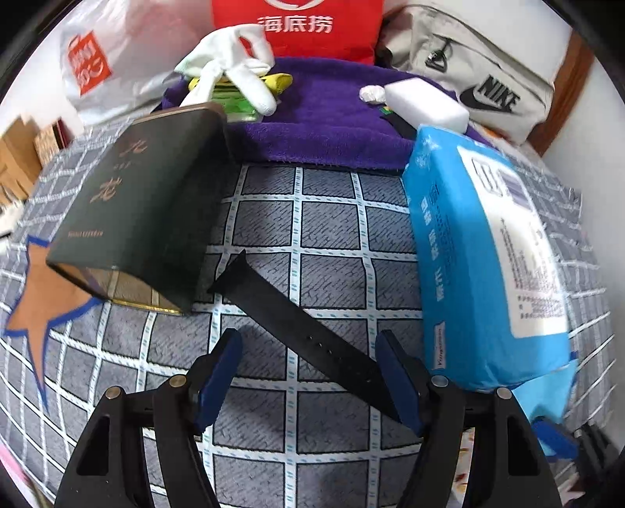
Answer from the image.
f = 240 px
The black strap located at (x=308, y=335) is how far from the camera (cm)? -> Approx. 12.0 cm
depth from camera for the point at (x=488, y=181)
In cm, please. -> Approx. 10.1 cm
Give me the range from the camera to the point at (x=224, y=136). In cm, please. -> Approx. 12.8 cm
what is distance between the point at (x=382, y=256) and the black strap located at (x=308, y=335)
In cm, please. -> Approx. 6.6 cm
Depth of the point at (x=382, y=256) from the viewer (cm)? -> Approx. 14.3 cm
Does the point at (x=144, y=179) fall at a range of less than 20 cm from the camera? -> Yes
